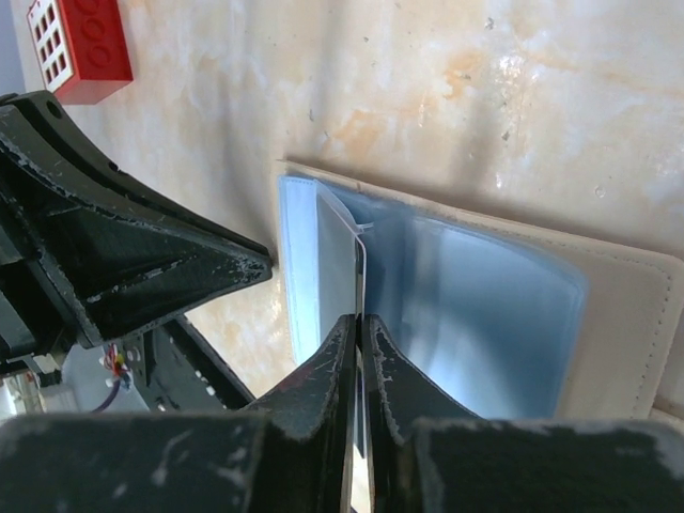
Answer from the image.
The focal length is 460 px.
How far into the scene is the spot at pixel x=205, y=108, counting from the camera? About 9.9 inches.
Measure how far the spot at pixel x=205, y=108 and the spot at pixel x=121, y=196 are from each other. About 3.1 inches.
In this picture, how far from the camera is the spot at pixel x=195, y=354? About 14.0 inches.
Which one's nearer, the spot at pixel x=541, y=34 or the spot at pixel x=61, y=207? The spot at pixel x=541, y=34.
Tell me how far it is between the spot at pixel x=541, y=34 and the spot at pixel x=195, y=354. About 12.6 inches.
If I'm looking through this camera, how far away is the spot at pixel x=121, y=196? About 7.8 inches.
